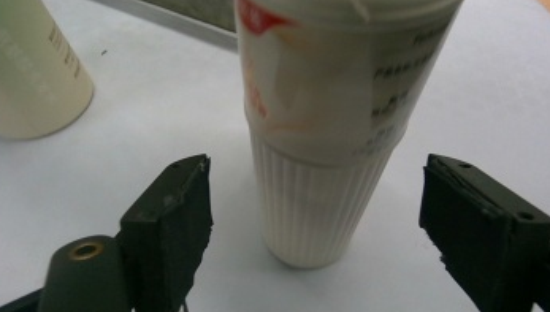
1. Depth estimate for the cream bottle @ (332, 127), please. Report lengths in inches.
Roughly 3.9 inches.
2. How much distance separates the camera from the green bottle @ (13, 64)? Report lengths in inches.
Roughly 8.2 inches.
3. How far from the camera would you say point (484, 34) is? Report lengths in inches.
Roughly 12.2 inches.
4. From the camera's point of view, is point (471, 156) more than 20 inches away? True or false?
False.
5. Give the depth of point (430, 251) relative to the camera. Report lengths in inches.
Roughly 8.0 inches.
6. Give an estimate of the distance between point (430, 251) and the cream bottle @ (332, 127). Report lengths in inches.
Roughly 5.7 inches.
